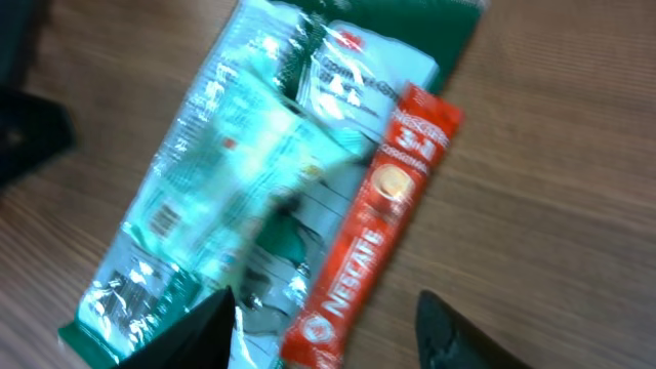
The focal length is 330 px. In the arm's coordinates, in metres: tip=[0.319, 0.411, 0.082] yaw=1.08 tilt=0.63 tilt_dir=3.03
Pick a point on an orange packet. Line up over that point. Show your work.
Orange packet: at (424, 123)
Where the gripper would land: (364, 275)
Error right in the image ≈ 0.032 m
Error up in the image ≈ 0.076 m
Image right, in the arm's axes = (cos(yaw), sin(yaw)) = (cos(1.08), sin(1.08)) = (0.471, 0.882)
Image up, in the arm's axes = (-sin(yaw), cos(yaw)) = (-0.882, 0.471)
Move = error right × image right + error up × image up = 0.032 × (0.471, 0.882) + 0.076 × (-0.882, 0.471) = (-0.052, 0.064) m
Target = tip + move = (0.319, 0.411) + (-0.052, 0.064) = (0.267, 0.475) m
Length of the move = √((-0.052)² + 0.064²) = 0.082 m
Lined up to begin with (within 0.02 m)? 0.082 ≥ 0.02, so no
